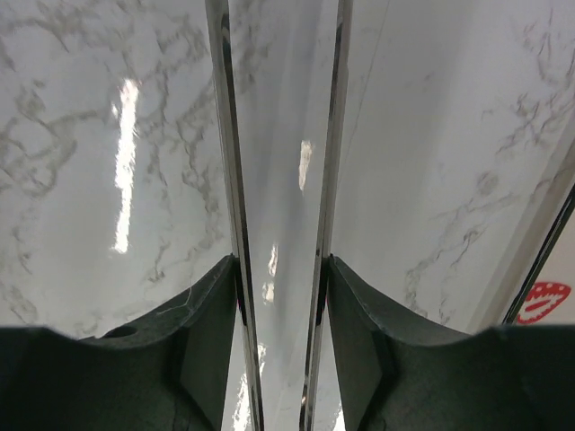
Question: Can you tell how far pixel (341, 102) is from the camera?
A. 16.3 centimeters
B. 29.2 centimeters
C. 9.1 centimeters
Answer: A.

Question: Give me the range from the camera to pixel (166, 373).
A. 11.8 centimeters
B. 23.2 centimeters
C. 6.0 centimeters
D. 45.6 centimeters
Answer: C.

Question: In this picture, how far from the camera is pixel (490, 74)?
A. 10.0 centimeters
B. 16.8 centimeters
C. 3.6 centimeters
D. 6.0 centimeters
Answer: B.

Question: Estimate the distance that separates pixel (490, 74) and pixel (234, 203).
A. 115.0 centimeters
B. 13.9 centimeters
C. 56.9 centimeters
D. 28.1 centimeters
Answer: B.

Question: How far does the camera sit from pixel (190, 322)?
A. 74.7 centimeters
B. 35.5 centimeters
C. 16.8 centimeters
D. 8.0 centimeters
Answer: D.

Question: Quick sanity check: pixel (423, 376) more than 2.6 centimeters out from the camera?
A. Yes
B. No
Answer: A.

